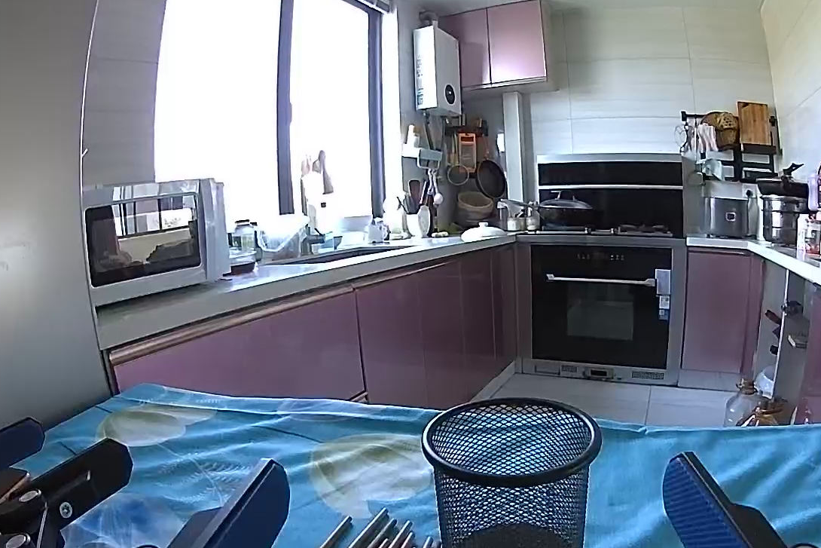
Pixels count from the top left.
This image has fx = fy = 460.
Is the oven near (606, 297) small enough across to fit a 40 centimetres opening? Return a boolean. false
